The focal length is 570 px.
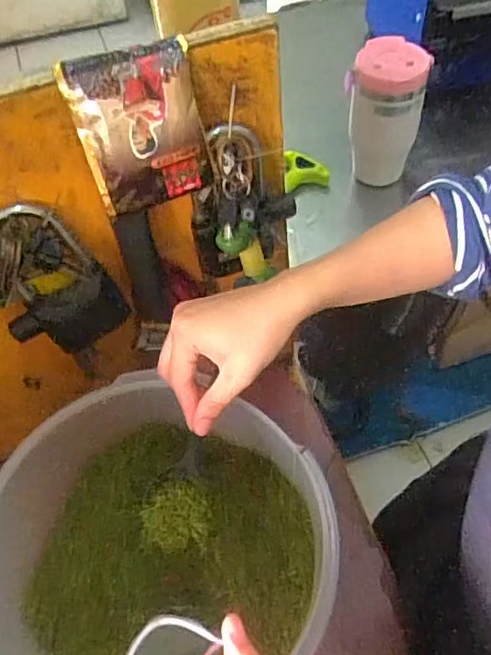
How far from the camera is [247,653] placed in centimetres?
26.0

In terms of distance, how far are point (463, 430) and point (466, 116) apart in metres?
0.81

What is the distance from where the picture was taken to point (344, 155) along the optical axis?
1203 millimetres

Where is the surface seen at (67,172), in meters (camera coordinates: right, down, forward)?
(-0.130, -0.113, 0.427)

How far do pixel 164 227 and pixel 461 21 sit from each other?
61.4 cm

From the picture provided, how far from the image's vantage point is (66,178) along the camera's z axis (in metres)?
0.43

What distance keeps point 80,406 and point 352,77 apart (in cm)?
52.4

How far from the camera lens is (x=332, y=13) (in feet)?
3.67

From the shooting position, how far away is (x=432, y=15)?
32.18 inches

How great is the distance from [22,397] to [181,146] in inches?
13.94

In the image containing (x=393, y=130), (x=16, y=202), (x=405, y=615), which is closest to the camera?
(x=16, y=202)

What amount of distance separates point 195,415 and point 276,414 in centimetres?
28.5

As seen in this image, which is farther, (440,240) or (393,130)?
(393,130)

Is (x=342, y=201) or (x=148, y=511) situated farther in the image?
(x=342, y=201)

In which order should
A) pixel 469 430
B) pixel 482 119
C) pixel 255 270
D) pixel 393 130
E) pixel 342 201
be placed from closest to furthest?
pixel 255 270, pixel 393 130, pixel 342 201, pixel 482 119, pixel 469 430

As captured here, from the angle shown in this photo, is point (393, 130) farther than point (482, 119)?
No

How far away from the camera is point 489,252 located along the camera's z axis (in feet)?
1.39

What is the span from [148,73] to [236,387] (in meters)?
0.22

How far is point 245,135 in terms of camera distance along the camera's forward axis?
0.44 metres

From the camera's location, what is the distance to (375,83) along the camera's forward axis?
0.70 metres

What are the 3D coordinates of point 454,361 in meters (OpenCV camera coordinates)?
(0.502, 0.084, 1.354)

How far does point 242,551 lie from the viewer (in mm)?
460

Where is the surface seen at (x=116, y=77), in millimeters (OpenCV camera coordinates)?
(-83, -162, 381)
